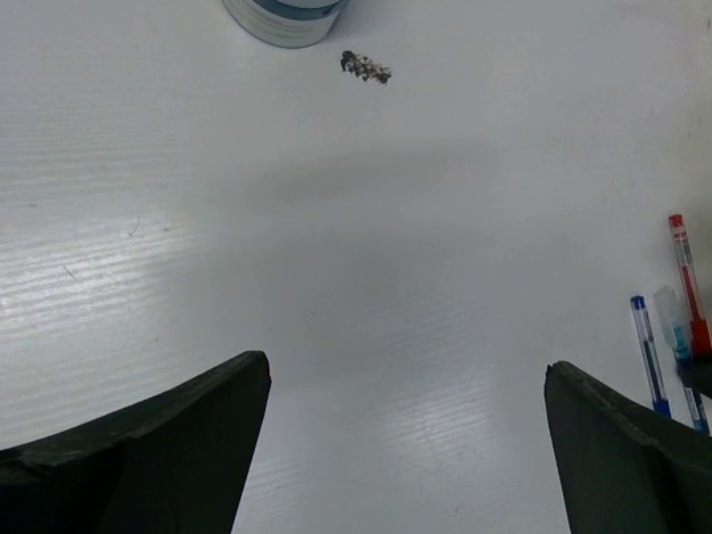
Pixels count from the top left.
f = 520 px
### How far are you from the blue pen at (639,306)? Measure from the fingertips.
27.8 centimeters.

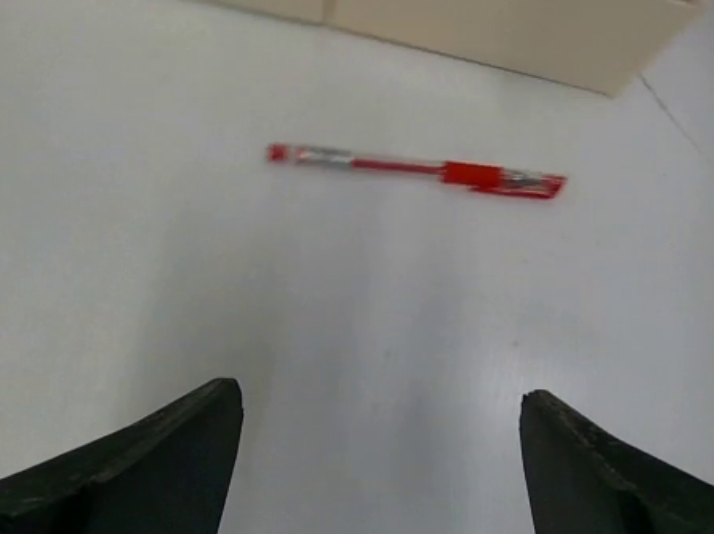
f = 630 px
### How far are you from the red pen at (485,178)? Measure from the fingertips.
18.9 centimeters.

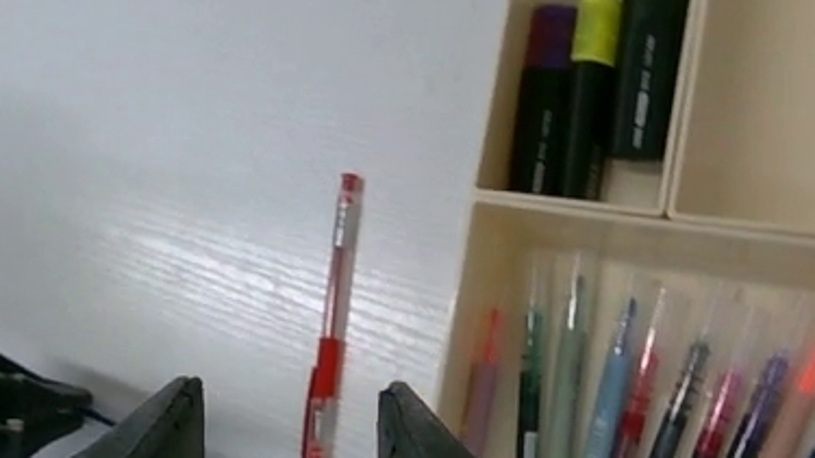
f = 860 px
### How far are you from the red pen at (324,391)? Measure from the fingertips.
27.2 centimeters.

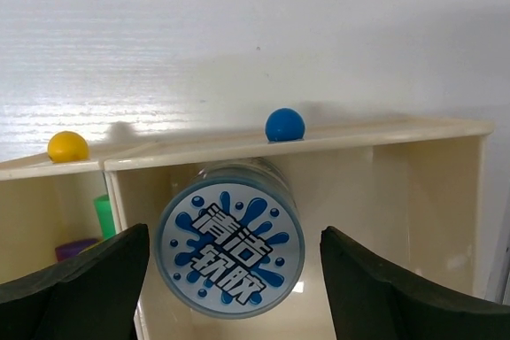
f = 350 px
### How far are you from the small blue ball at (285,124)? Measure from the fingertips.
5.6 centimeters.

